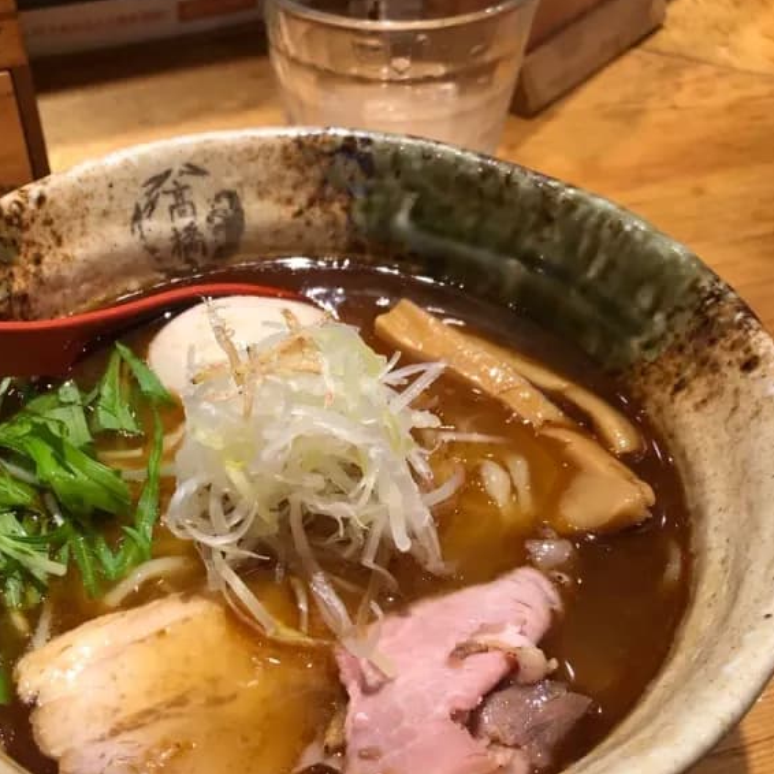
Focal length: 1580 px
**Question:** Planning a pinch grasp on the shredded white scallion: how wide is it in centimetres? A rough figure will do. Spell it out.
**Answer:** Six centimetres

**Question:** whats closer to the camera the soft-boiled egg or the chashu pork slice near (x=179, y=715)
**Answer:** The chashu pork slice

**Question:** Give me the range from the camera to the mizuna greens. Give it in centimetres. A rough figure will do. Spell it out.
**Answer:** Thirty-three centimetres

